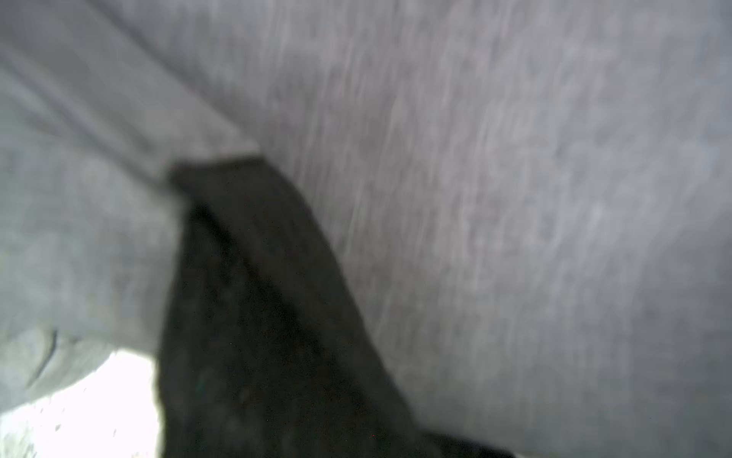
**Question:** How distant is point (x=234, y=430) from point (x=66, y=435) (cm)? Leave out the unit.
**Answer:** 12.8

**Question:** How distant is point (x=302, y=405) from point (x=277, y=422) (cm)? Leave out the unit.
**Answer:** 0.7

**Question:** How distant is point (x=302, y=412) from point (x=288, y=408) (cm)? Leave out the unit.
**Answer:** 0.4

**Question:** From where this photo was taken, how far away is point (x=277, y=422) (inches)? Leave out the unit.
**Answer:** 2.5

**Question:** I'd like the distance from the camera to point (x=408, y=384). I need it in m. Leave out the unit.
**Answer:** 0.093

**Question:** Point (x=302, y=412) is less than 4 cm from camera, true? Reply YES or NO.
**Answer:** NO

